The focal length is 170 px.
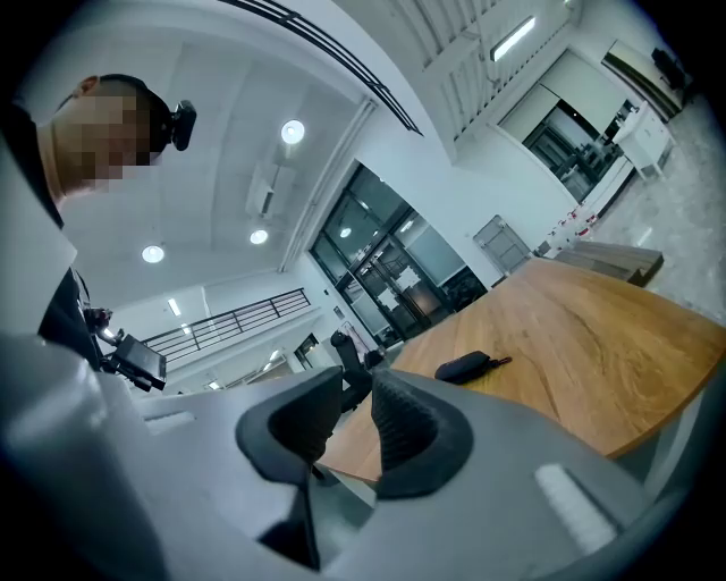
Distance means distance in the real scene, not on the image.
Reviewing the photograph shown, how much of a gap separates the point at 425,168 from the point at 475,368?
11.524ft

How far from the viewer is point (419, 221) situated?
11.380 ft

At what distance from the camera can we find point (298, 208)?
4.466 m

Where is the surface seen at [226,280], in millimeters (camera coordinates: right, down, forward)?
(-3920, -100, 4275)

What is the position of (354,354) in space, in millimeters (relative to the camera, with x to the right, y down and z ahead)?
(-64, 772, 1799)

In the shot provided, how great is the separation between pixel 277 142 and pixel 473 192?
12.987 ft

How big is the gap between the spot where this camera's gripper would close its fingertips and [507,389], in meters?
0.357

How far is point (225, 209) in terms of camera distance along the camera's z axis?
321.4 cm

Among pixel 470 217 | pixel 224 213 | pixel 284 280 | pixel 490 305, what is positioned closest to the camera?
pixel 490 305

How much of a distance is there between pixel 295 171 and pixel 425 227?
10.848 feet

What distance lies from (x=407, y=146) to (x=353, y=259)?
3036mm

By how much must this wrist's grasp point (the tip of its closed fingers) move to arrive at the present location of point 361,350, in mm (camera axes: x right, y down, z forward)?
(34, 1848, 4658)

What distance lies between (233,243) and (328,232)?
9.080 ft

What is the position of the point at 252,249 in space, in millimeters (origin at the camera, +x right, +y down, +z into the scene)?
(-3218, -1051, 4576)

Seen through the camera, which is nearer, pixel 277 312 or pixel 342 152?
pixel 342 152

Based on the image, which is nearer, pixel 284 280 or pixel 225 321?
pixel 225 321

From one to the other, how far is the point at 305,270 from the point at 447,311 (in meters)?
4.286

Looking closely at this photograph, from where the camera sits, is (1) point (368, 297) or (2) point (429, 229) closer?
(2) point (429, 229)

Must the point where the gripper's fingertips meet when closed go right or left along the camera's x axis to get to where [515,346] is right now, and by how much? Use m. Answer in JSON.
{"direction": "right", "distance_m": 0.391}

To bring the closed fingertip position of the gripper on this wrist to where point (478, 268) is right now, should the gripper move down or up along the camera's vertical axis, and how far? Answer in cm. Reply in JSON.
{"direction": "up", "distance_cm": 33.9}

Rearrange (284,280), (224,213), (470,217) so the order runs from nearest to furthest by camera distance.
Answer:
(470,217), (224,213), (284,280)

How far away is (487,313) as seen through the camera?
2.027ft

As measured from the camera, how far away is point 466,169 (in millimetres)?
2334

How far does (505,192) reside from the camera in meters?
2.069

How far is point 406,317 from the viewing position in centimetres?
422.6

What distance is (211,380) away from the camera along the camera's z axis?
3.170m

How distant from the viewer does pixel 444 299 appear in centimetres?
352.5
